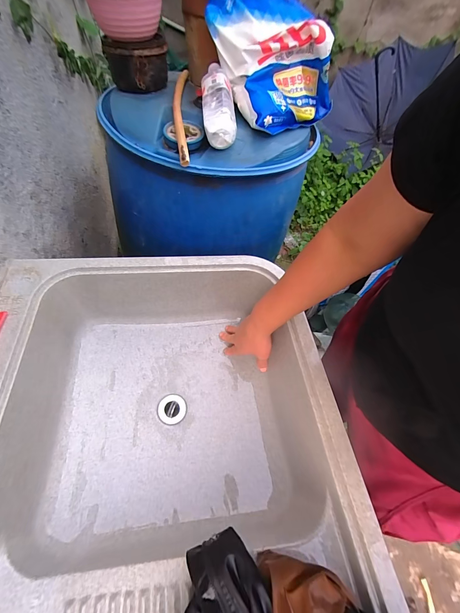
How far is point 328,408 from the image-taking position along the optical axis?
0.431m

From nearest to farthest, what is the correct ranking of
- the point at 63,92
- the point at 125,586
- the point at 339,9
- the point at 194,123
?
the point at 125,586, the point at 194,123, the point at 63,92, the point at 339,9

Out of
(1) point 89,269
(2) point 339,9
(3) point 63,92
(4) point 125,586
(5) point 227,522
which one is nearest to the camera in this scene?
(4) point 125,586

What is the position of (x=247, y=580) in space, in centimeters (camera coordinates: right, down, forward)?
(1.8, 28.6, 29.6)

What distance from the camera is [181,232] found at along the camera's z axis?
64.7 cm

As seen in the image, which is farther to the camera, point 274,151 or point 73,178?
point 73,178

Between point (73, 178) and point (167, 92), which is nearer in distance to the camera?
point (167, 92)

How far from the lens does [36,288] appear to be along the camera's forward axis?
476mm

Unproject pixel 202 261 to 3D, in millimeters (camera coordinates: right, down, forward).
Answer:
(-58, -96, 561)

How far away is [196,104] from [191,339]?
0.555 m

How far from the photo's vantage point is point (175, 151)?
0.538 metres

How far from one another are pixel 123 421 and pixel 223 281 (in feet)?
1.189

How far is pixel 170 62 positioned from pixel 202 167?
79.55 inches

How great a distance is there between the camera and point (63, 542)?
426 millimetres

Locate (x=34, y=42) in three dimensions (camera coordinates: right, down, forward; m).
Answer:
(-0.466, -0.631, 0.594)

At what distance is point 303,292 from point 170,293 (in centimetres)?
30.3

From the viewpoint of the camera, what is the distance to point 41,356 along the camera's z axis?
507 millimetres

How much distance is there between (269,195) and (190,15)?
1.314 feet

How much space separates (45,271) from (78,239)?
0.392 m

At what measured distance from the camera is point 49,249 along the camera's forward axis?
0.666m

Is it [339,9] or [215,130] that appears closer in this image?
[215,130]

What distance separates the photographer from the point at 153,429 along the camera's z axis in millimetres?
568

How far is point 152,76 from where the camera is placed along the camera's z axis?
1.901ft
